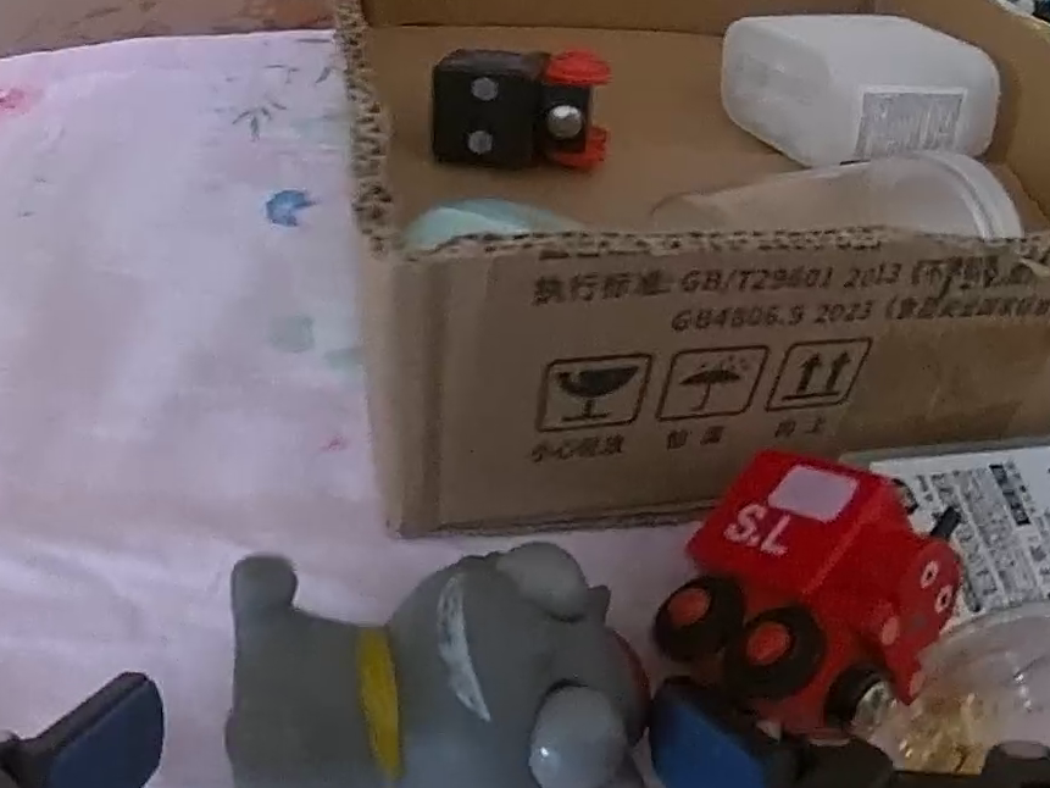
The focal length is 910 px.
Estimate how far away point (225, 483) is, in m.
0.202
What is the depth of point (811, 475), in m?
0.161
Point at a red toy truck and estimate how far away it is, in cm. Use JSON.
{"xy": [820, 598], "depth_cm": 14.1}
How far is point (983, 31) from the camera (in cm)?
27.2
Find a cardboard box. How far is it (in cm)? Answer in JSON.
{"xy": [576, 377], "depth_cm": 15.9}
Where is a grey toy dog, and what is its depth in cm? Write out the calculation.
Pixel: (494, 702)
Opposite edges: (233, 696), (644, 710)
Size in the image = sqrt((644 - 233)^2 + (710 - 696)^2) = 411 px
Actual size ≈ 6.2 cm
Depth = focal length * actual size / size in the image = 910 * 6.2 / 411 = 13.7 cm
